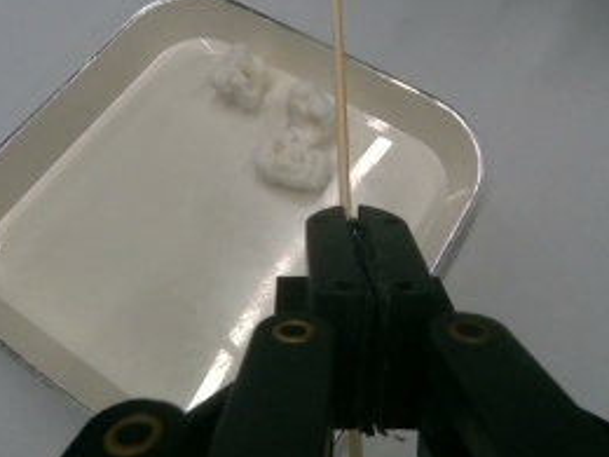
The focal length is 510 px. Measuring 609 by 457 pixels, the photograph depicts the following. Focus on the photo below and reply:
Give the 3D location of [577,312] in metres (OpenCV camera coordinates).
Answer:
(0.092, 0.028, 0.172)

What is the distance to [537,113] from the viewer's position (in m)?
0.204

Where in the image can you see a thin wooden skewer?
(340, 80)

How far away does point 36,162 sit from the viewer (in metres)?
0.186

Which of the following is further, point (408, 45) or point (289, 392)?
point (408, 45)

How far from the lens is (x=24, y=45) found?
0.715ft

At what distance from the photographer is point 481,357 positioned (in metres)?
0.067

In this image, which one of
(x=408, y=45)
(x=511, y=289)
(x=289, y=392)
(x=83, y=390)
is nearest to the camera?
(x=289, y=392)

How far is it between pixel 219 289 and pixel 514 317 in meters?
0.100

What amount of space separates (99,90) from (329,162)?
0.312 feet

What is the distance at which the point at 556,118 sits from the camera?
0.203m

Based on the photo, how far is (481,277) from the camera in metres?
0.177

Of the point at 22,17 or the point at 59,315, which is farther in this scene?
the point at 22,17

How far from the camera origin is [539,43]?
219mm

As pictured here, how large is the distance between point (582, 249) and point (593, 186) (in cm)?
2.7

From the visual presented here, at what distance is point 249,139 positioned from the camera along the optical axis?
0.196m

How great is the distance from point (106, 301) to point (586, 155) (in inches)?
7.32

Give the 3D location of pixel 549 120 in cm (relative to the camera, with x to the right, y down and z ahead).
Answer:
(9.8, -4.3, 20.3)
